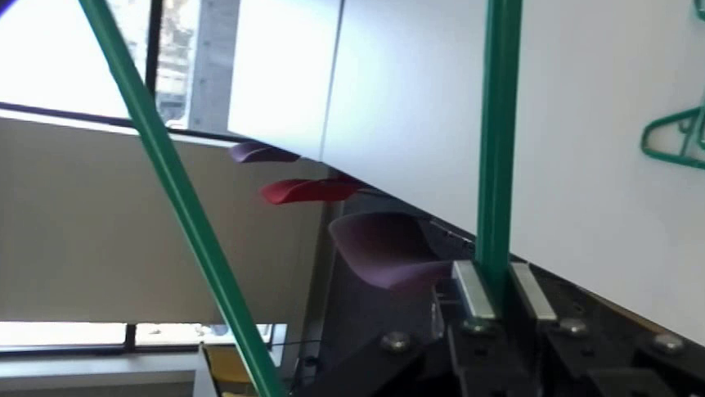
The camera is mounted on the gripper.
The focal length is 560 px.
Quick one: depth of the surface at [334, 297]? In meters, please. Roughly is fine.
around 3.47 m
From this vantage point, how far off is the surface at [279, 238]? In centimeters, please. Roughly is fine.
around 357 cm
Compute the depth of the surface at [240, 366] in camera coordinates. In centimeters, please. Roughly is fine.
around 297 cm
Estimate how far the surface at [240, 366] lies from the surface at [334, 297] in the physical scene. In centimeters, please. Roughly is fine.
around 75 cm
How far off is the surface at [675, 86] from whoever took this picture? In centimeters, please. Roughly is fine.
around 65 cm
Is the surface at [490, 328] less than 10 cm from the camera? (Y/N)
N
